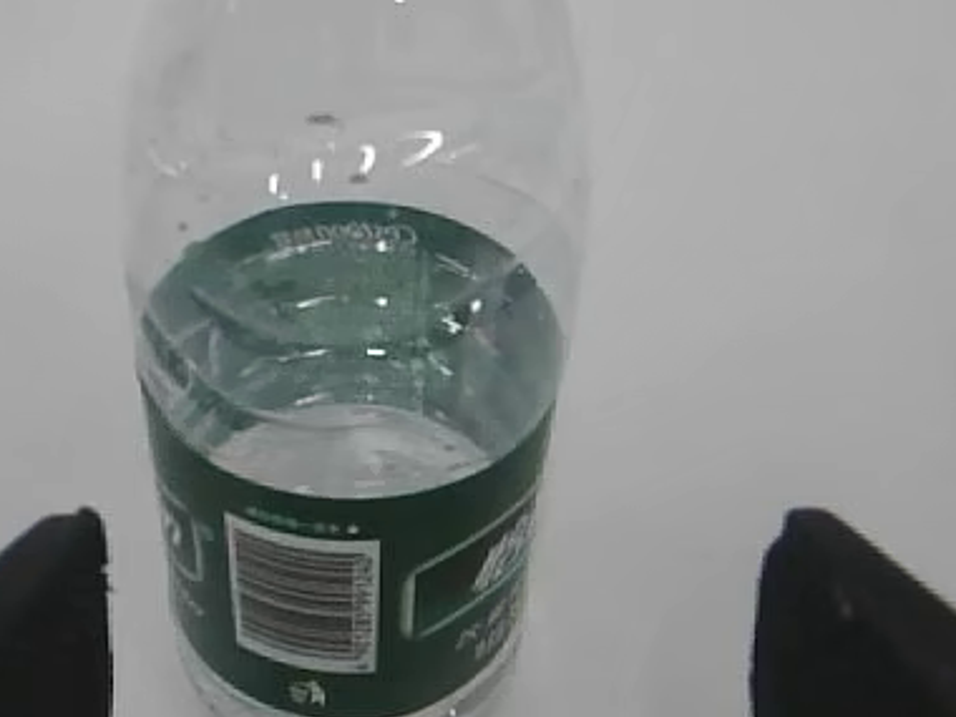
Tell me which way, left or right, the TCP should go for the bottle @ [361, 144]. -> left
What is the remaining forward travel for the fingers to reach the bottle, in cm? Leave out the unit. -> 22.5
